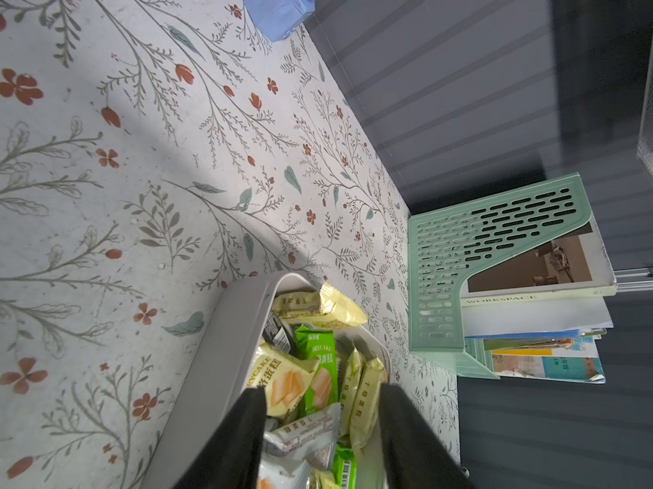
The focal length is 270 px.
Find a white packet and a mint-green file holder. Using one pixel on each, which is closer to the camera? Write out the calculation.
White packet: at (304, 440), depth ≈ 20.1 cm
Mint-green file holder: at (467, 236), depth ≈ 49.6 cm
Comparison: 20.1 < 49.6
Closer: white packet
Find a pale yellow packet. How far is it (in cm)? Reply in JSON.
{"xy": [279, 372], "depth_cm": 19.9}
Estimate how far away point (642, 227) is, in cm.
54.5
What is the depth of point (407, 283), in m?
0.53
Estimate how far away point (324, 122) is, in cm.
38.4
